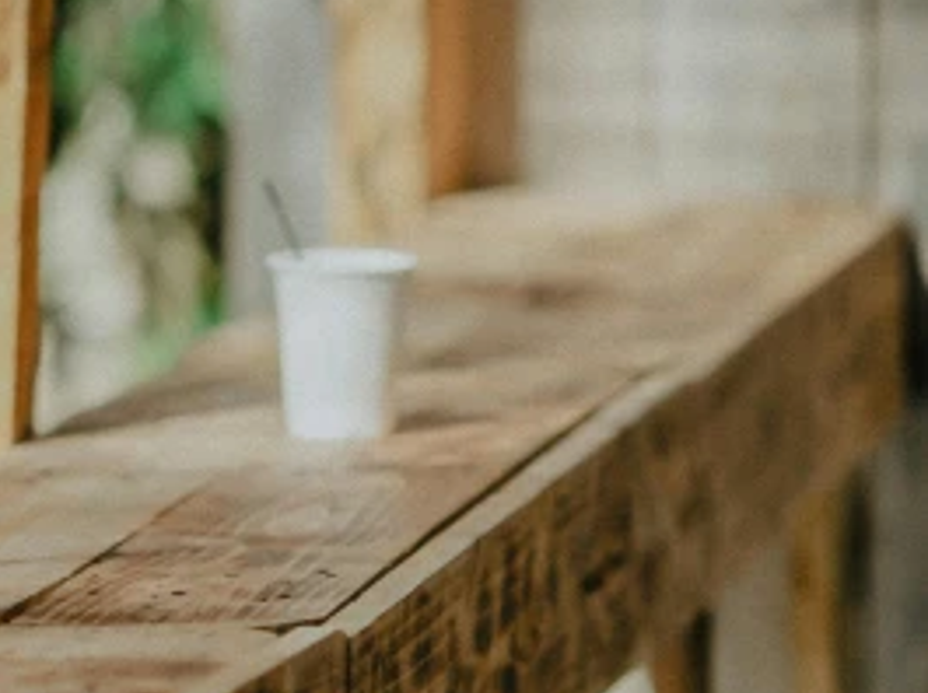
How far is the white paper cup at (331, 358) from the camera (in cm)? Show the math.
Edges: (341, 247), (341, 446)
Physical size ≈ 12.8 cm
Apparent size = 446 − 247 = 199 px
Focal length ≈ 6270 px
Depth = focal length × physical size / apparent size = 6270 × 12.8 / 199 = 403.3 cm
